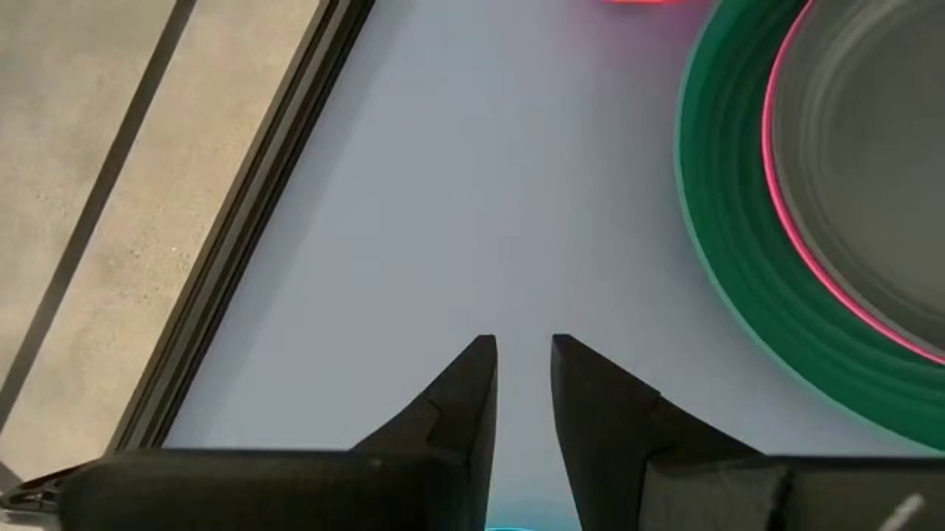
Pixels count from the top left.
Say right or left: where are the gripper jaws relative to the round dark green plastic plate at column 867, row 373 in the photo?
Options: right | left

left

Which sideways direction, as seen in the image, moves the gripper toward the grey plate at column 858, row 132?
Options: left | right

right

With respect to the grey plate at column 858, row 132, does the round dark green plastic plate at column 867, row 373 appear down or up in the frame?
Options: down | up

down

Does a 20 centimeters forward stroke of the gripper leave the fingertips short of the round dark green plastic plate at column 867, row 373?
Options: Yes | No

No

